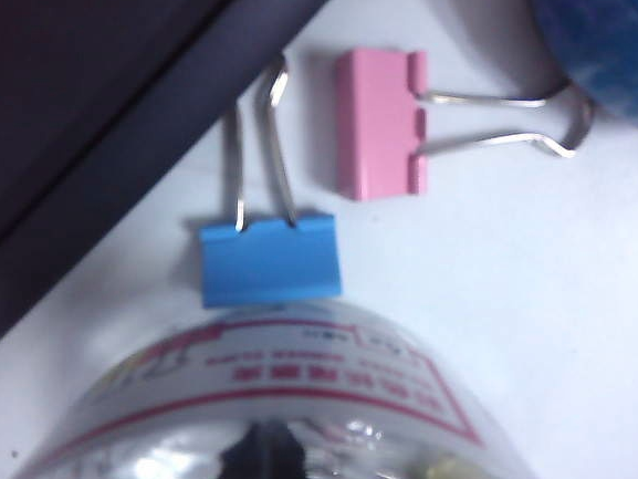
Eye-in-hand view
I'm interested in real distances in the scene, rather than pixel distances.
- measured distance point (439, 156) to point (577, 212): 1 inch
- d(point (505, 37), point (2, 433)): 4 inches
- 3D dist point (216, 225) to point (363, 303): 1 inch
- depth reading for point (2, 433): 3 inches
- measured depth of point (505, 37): 3 inches
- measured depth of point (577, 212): 3 inches
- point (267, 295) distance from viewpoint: 3 inches
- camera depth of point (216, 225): 3 inches
